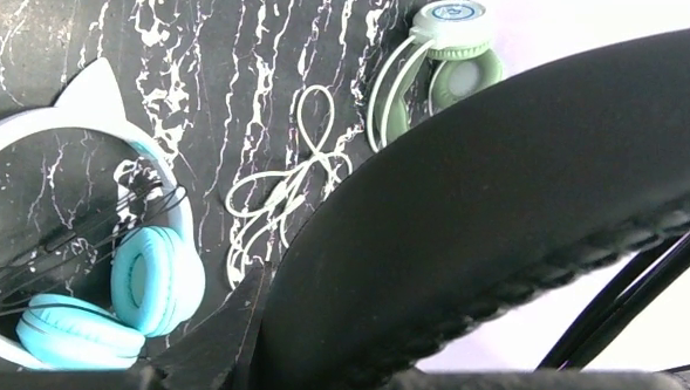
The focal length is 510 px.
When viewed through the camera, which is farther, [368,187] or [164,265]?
[164,265]

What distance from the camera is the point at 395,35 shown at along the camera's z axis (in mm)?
666

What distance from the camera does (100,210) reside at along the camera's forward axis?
38.7 centimetres

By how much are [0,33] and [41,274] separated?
17.3 centimetres

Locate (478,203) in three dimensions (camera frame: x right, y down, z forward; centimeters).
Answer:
(1.6, 0.1, 6.2)

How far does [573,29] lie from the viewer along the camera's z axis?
29.79 inches

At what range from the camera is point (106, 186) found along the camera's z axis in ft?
1.267

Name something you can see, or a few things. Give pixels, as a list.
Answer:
- dark cord [59,247]

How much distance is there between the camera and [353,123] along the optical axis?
2.095 feet

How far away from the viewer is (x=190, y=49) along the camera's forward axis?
422 mm

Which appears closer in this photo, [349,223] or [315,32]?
[349,223]

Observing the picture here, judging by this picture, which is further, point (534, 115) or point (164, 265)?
point (164, 265)

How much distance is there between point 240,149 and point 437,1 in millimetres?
369

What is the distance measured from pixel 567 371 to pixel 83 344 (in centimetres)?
35.8

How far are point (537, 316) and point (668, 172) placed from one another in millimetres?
769

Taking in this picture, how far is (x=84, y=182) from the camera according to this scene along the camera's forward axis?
372 millimetres

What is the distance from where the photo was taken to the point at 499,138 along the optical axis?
6.7cm

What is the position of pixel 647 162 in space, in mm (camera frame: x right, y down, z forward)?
(32, -3, 58)
